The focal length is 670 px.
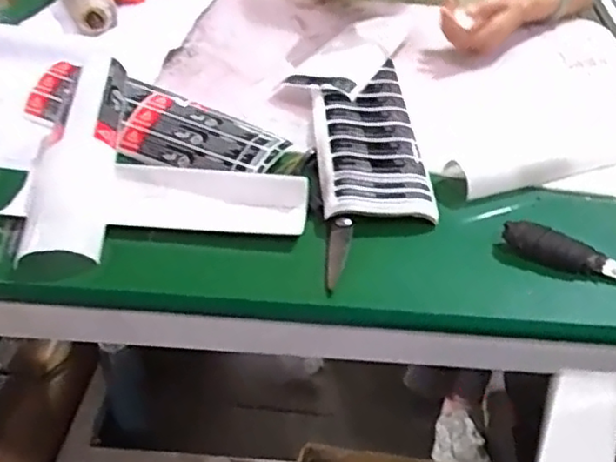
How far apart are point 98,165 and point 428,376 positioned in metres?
0.88

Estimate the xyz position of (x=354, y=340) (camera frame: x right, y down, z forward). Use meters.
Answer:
(0.036, 0.083, 0.503)

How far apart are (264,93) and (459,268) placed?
0.30m

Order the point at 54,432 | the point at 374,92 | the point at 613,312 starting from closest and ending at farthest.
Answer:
the point at 613,312 → the point at 374,92 → the point at 54,432

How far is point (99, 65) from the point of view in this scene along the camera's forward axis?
64.3cm

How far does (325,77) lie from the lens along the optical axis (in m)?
0.70

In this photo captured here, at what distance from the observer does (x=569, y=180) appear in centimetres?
60.2

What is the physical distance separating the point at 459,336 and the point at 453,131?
237mm

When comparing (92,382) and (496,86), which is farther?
(92,382)

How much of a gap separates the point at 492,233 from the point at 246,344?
222mm

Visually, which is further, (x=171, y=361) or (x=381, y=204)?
(x=171, y=361)

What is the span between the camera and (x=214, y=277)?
20.02 inches

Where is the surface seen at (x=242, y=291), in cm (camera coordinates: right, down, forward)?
(-4.8, 4.4, 49.4)

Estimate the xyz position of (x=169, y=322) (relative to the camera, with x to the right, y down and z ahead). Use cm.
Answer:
(-10.3, 6.8, 50.7)

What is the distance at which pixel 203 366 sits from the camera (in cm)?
130.9

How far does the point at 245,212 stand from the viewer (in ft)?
1.83

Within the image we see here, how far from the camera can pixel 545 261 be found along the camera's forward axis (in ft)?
1.67

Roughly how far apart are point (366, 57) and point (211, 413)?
2.714 ft

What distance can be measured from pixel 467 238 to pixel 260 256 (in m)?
0.17

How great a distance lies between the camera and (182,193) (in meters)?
0.57

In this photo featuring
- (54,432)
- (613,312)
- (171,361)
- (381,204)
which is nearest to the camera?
(613,312)

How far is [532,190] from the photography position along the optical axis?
0.59 meters

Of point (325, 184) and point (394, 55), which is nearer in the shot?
point (325, 184)
